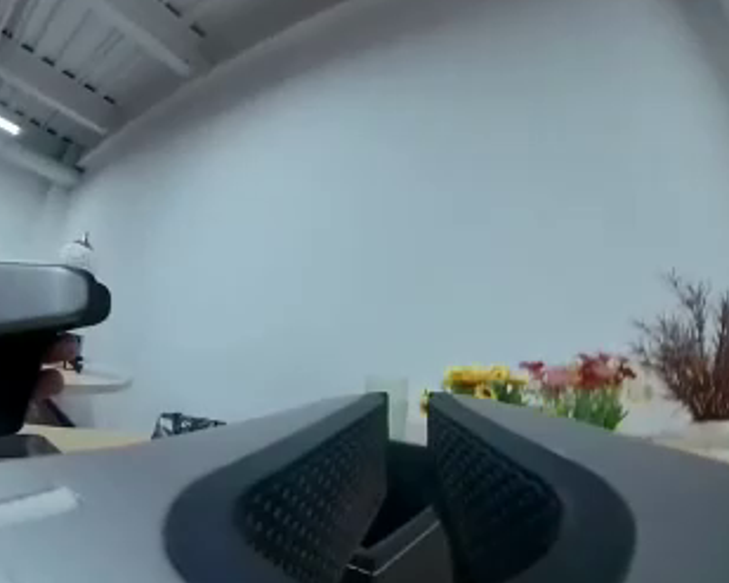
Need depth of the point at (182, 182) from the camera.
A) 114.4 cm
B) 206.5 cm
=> B
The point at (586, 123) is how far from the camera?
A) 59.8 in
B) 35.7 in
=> B
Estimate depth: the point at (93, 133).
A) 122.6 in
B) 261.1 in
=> A
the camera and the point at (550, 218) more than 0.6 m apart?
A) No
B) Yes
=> B
